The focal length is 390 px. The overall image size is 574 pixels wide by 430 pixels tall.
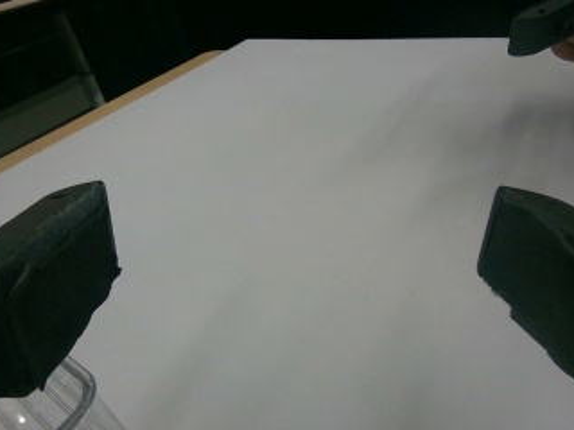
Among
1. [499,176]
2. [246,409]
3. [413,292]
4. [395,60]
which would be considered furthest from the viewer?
[395,60]

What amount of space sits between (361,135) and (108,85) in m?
2.247

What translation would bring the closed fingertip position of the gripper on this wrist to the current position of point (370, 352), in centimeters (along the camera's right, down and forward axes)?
(3.4, 5.8, 7.2)

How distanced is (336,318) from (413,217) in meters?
0.093

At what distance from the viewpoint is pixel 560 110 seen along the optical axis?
0.339 metres

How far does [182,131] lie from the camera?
0.411 meters

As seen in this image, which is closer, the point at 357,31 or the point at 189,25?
the point at 357,31

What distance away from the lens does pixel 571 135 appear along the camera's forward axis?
30.8 centimetres

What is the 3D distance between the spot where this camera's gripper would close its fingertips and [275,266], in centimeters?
12.7

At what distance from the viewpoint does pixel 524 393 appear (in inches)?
6.41

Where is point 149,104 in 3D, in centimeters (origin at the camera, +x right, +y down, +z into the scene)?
(-17.7, -14.2, 49.1)

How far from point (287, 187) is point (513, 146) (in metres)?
0.177

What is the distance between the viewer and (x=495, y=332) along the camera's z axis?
0.185 m

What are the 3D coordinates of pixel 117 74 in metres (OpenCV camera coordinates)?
(-0.991, -0.824, 2.210)

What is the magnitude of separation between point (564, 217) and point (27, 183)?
422 mm

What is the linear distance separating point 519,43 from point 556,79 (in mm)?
226

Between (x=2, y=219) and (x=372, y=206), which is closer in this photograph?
(x=372, y=206)

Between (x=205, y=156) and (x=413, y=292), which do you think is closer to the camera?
(x=413, y=292)

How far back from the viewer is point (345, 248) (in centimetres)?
24.2

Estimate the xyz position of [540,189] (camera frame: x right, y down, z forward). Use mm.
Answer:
(166, -17, 262)

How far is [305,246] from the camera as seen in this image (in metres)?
0.247

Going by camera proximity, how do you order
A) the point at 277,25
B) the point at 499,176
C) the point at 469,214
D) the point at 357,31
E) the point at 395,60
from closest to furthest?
the point at 469,214, the point at 499,176, the point at 395,60, the point at 357,31, the point at 277,25

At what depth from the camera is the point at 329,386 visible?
6.87 inches

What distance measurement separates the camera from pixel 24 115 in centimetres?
153.4

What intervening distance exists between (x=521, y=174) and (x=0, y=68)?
1956mm

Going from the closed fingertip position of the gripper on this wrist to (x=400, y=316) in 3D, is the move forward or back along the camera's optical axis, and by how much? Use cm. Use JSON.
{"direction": "forward", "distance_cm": 8.6}

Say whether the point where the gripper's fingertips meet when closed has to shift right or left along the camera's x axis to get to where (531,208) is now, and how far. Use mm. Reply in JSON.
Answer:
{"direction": "right", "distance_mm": 44}
